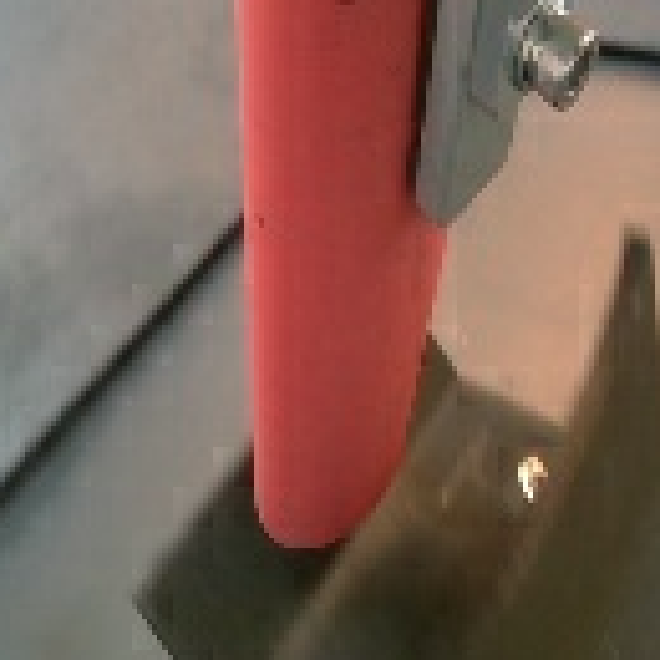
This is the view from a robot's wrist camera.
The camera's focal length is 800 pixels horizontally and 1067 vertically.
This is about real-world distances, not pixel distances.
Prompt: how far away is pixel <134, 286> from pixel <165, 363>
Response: Around 3.3 centimeters, point to point.

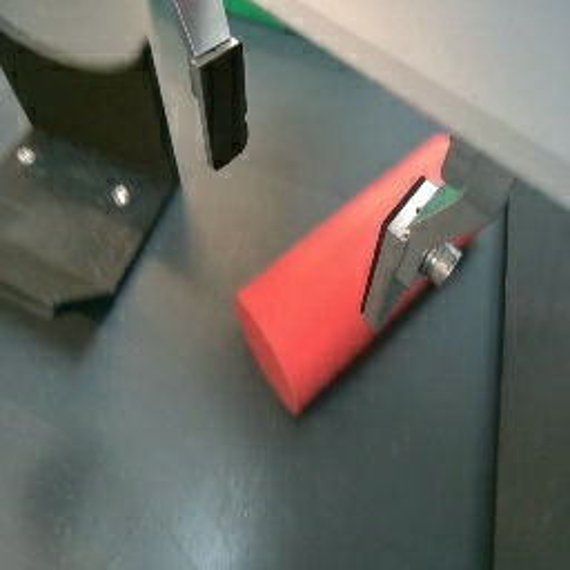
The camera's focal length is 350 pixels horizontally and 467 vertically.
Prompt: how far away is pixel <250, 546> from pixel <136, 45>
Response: Around 31.5 centimeters, point to point.

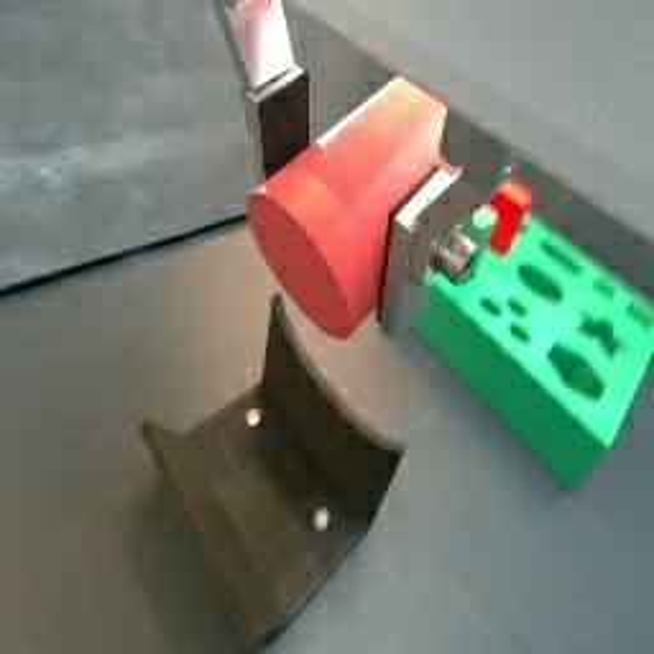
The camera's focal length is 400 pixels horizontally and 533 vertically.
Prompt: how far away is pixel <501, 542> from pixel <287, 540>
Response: Around 16.3 centimeters, point to point.

